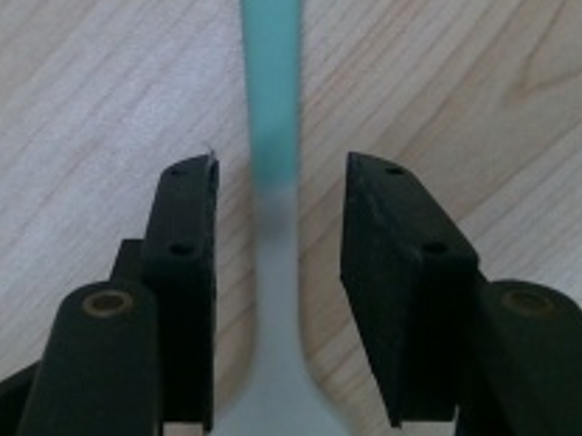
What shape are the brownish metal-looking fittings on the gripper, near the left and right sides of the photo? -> Round, like small rings
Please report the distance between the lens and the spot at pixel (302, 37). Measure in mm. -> 125 mm.
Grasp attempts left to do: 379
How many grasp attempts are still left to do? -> There are 379 grasp attempts left to do.
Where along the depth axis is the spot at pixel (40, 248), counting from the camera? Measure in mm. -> 130 mm.
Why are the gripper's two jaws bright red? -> The gripper's jaws aren't red; they are black.
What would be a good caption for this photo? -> A gripper's open jaws hover on either side of a two-tone utensil lying on a wood-grain surface.
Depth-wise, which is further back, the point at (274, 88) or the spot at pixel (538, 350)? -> The point at (274, 88).
